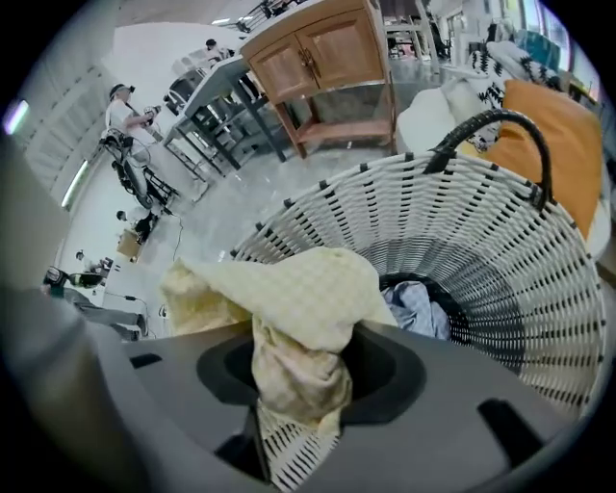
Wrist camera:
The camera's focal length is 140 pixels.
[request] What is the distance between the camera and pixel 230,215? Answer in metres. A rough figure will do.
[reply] From the viewpoint of this photo, pixel 230,215 is 0.98 meters away.
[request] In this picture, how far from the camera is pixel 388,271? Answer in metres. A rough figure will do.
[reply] Pixel 388,271 is at a depth of 0.31 meters.
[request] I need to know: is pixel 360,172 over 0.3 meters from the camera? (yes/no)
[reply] no
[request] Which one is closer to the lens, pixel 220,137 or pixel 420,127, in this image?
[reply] Of pixel 220,137 and pixel 420,127, the shallower in depth is pixel 420,127.
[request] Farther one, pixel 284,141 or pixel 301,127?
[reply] Of the pair pixel 284,141 and pixel 301,127, the one farther out is pixel 284,141.
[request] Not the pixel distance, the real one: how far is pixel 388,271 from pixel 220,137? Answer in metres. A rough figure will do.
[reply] Pixel 388,271 and pixel 220,137 are 2.17 meters apart.
